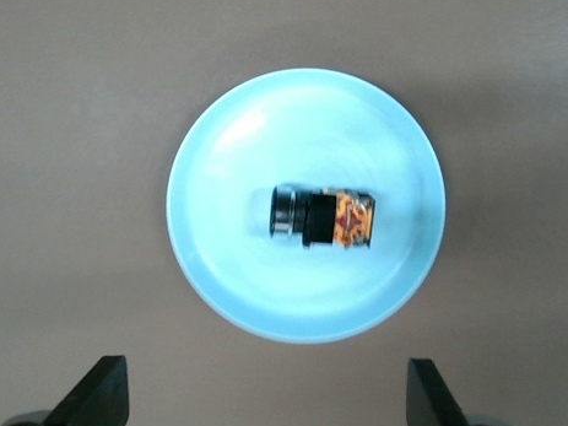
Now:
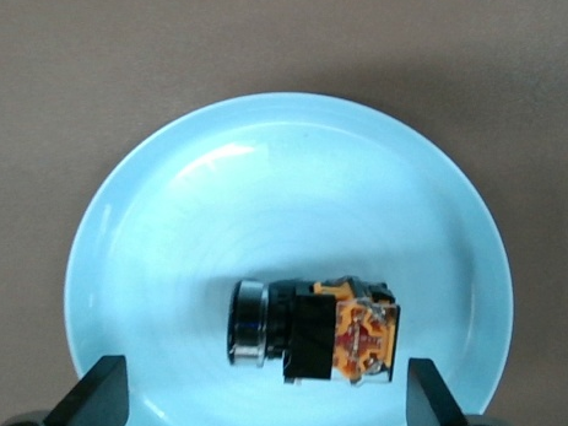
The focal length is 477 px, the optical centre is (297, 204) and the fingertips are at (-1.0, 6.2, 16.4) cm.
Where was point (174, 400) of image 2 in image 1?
[232, 262]
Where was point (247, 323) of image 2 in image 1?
[282, 211]
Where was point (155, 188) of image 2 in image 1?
[222, 129]
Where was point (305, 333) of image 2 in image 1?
[317, 216]
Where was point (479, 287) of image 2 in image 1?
[425, 195]
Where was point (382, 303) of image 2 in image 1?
[364, 199]
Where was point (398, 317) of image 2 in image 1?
[374, 207]
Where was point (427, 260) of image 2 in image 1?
[395, 178]
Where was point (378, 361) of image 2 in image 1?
[361, 235]
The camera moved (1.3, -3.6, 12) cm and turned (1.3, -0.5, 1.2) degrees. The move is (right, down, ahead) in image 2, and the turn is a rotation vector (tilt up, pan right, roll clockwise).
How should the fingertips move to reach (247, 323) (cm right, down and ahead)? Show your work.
Match in image 1: (282, 211)
Lens distortion: small
Without the rotation = (282, 211) rotated by (-1.3, 0.5, -1.2) degrees = (286, 222)
Parallax in y = 222 - 323 = -101 px
Pixels from centre = 222 - 204 = 18 px
Depth = (focal length · move down - pixels from centre · move ahead) / parallax = (477 · (-3.6) - 18 · 12) / (-101) = (-1717.2 - 216) / (-101) = -1933.2 / (-101) = 19.1 cm
Right of the camera = (x - centre x) · depth / focal length = (247 - 297) · 19.1 / 477 = -2.0 cm
Down from the camera = (y - centre y) · depth / focal length = (323 - 204) · 19.1 / 477 = 4.8 cm
From the fingertips = (right, down, depth) - fingertips = (-2.0, 4.8, 19.1) - (-1.0, 6.2, 16.4) = (-1.0, -1.4, 2.7) cm
Between the fingers? no
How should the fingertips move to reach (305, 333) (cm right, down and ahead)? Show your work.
Match in image 1: (317, 216)
Lens distortion: small
Without the rotation = (317, 216) rotated by (-1.3, 0.5, -1.2) degrees = (322, 226)
Parallax in y = 226 - 333 = -107 px
Pixels from centre = 226 - 204 = 22 px
Depth = (focal length · move down - pixels from centre · move ahead) / parallax = (477 · (-3.6) - 22 · 12) / (-107) = (-1717.2 - 264) / (-107) = -1981.2 / (-107) = 18.5 cm
Right of the camera = (x - centre x) · depth / focal length = (305 - 297) · 18.5 / 477 = 0.3 cm
Down from the camera = (y - centre y) · depth / focal length = (333 - 204) · 18.5 / 477 = 5.0 cm
From the fingertips = (right, down, depth) - fingertips = (0.3, 5.0, 18.5) - (-1.0, 6.2, 16.4) = (1.3, -1.2, 2.1) cm
Between the fingers? no
